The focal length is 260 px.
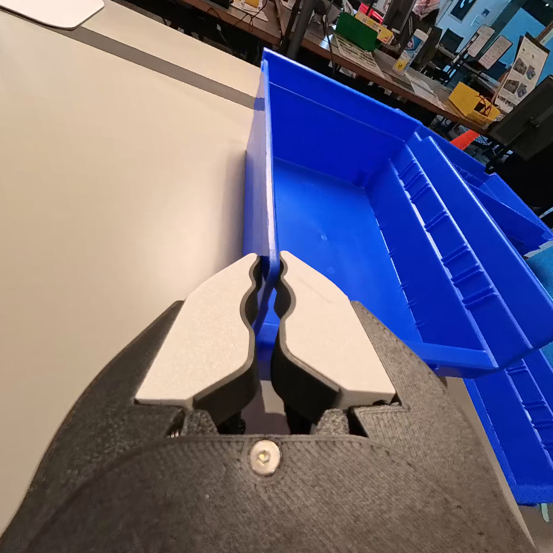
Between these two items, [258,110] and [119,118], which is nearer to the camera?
[258,110]

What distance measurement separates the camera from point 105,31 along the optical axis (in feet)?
1.20

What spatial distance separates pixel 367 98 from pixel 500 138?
1621mm

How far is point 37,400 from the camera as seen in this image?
5.31 inches

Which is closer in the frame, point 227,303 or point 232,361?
point 232,361

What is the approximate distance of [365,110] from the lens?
314 millimetres

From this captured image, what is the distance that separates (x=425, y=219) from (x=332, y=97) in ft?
0.57

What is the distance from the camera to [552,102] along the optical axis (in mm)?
1222

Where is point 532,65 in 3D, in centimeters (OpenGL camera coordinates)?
(186.1, 154.2, -196.2)

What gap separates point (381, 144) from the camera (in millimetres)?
346

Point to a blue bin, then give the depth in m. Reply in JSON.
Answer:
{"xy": [330, 137], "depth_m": 0.333}

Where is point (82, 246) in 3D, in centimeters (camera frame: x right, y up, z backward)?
(-14.1, 2.2, -18.8)

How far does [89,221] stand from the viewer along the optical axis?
201 mm

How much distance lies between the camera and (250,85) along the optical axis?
45.8 centimetres

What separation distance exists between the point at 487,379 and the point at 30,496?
543 millimetres

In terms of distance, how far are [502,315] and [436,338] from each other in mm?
56

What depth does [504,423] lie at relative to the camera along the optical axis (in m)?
0.39

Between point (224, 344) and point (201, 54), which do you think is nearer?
point (224, 344)
